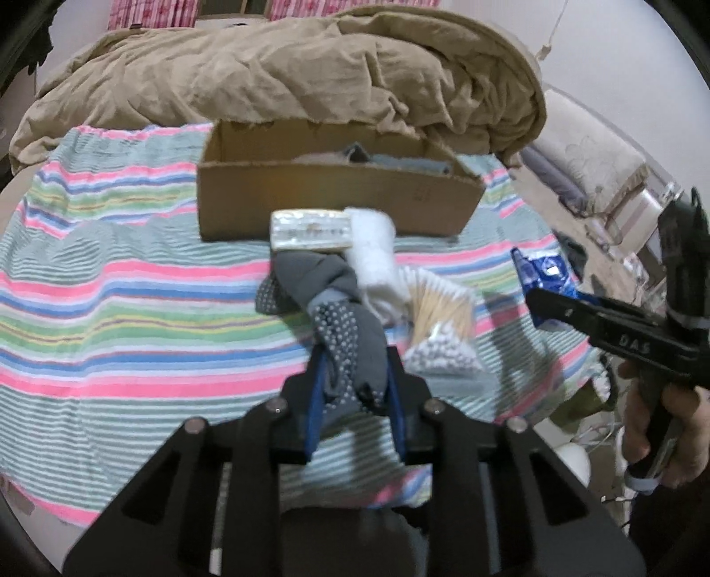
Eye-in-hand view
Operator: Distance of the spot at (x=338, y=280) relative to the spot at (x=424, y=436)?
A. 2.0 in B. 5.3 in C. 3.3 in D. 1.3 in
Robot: C. 3.3 in
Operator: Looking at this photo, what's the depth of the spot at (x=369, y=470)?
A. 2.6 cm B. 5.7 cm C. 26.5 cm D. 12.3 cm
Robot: D. 12.3 cm
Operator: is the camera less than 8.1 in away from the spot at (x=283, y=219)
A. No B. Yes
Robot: B. Yes
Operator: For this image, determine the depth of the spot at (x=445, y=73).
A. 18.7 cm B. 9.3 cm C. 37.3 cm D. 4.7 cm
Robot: C. 37.3 cm
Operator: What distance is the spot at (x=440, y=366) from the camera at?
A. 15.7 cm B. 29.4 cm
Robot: A. 15.7 cm
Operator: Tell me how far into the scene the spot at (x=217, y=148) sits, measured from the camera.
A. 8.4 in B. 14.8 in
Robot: A. 8.4 in
